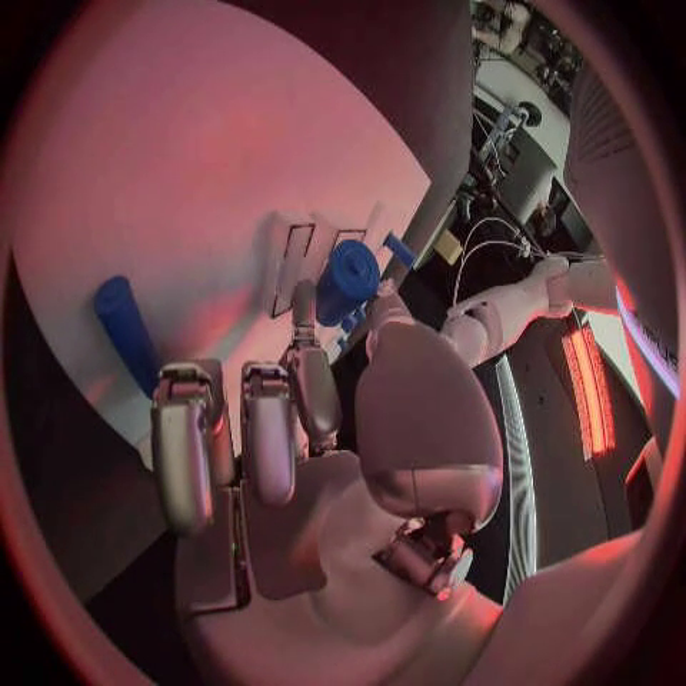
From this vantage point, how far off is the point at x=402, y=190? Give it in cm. 18.7 centimetres
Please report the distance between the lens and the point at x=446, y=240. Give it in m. 1.704 metres
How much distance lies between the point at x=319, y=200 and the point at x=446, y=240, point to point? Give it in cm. 209.2 centimetres
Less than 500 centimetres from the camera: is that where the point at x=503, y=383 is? yep
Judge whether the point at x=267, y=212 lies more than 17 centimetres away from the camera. nope
